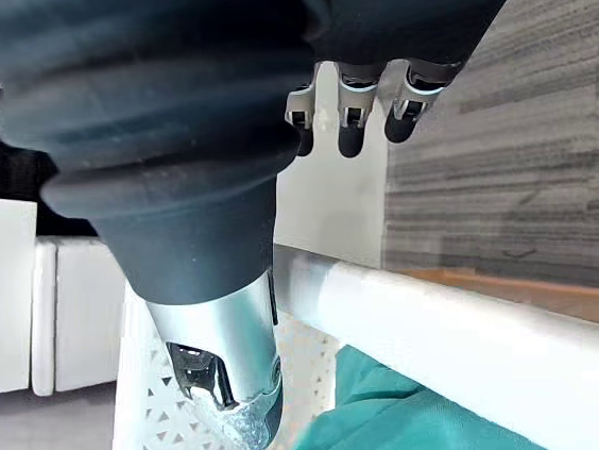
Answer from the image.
What's the range from the camera to pixel 490,165? (Unit: mm)
Approximately 589 mm
what is distance of pixel 108,67 to the camera
(Unit: mm)
Approximately 40 mm
Which is the more faraway one, pixel 233,405 or pixel 563,66?
Pixel 563,66
Please report the distance between the lens and pixel 540,423. (Unit: mm)
Approximately 60 mm
